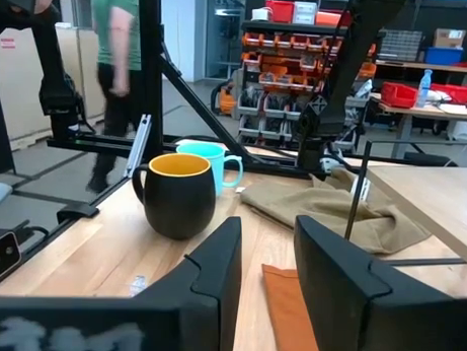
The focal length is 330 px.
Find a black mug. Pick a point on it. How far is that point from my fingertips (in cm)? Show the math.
Where the fingertips would meet: pixel (267, 227), depth: about 10.9 cm
Black mug: pixel (176, 196), depth: about 43.4 cm
Forward = object depth - fingertip depth = 43.4 - 10.9 = 32.5 cm
Right of the fingertips: about -8.8 cm
Down from the fingertips: about 1.4 cm
Straight-line distance = sqrt(forward^2 + right^2 + down^2) = sqrt(32.5^2 + (-8.8)^2 + 1.4^2) = 33.7 cm
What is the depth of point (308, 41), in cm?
213.8
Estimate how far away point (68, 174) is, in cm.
268.6
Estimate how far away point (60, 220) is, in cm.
52.0
